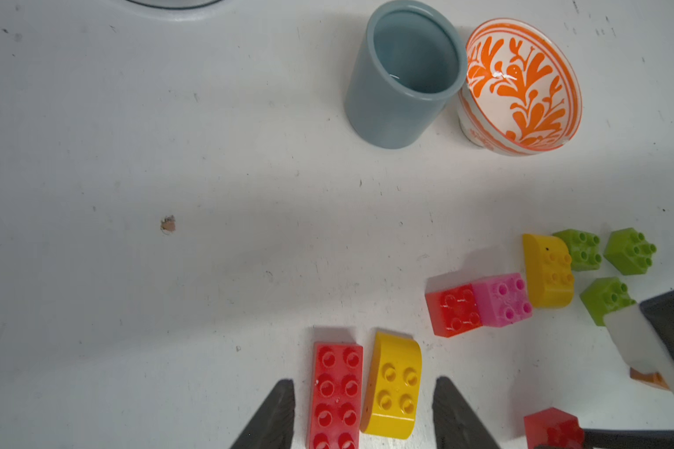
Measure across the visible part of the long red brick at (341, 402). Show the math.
Physical span ≈ 3.3 cm
Edge pixels: (312, 401), (361, 404)
Span in the image = √((361 - 312)² + (404 - 401)²) = 49 px
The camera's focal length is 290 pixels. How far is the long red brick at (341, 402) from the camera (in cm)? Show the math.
Depth = focal length × physical span / span in the image = 290 × 3.3 / 49 = 19.5 cm
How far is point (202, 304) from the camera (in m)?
0.20
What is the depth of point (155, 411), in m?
0.18
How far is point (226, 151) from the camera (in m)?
0.23
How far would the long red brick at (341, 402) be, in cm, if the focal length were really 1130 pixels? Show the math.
Depth = focal length × physical span / span in the image = 1130 × 3.3 / 49 = 76.1 cm
